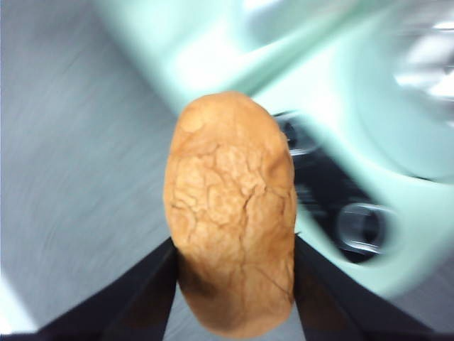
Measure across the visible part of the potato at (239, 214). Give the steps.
Actual size ≈ 4.6 cm
Endpoints: (166, 214), (295, 214)
Size in the image = 295 - 166 = 129 px
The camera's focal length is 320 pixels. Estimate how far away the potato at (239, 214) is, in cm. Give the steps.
Depth = focal length · actual size / size in the image = 320 · 4.6 / 129 = 11.4 cm
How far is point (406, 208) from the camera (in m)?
0.235
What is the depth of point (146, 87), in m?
0.317
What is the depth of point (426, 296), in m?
0.274
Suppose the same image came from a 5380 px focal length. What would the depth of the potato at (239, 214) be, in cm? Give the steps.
Depth = focal length · actual size / size in the image = 5380 · 4.6 / 129 = 191.8 cm
